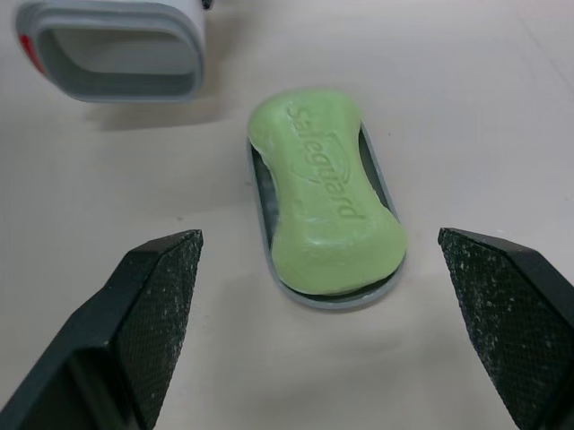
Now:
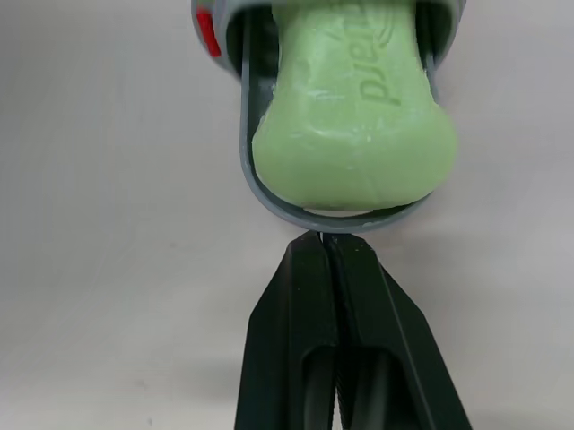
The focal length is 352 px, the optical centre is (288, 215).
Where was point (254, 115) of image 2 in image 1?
moved
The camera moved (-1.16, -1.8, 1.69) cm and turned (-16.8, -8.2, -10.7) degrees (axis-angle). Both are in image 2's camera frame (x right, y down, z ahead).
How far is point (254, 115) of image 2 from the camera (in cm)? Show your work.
Match in image 1: it moved, so can't triangulate
Depth by eye ~ 9.4 cm
